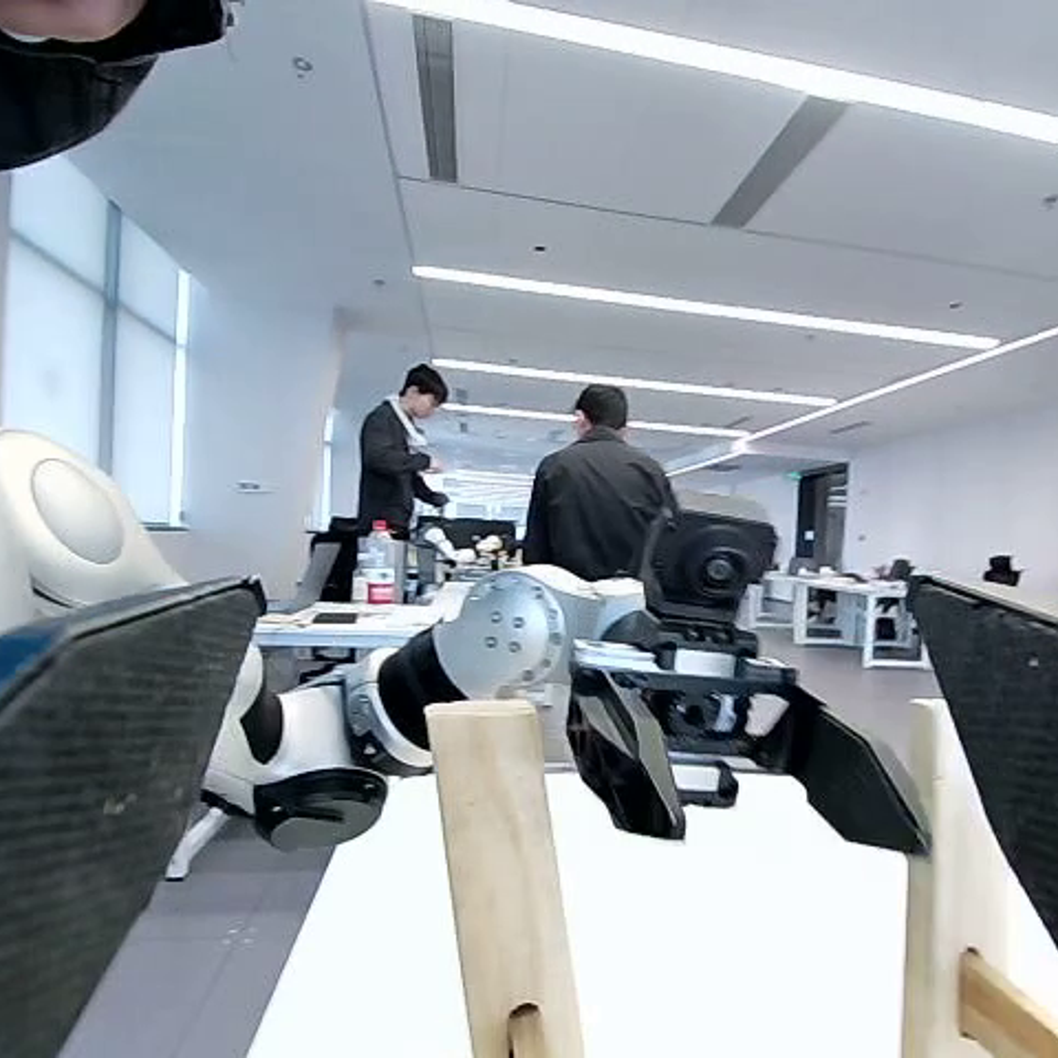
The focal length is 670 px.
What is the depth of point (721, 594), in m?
0.230
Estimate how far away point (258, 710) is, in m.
0.328
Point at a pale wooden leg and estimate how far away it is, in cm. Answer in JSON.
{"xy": [512, 942], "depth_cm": 21.4}
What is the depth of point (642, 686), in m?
0.224
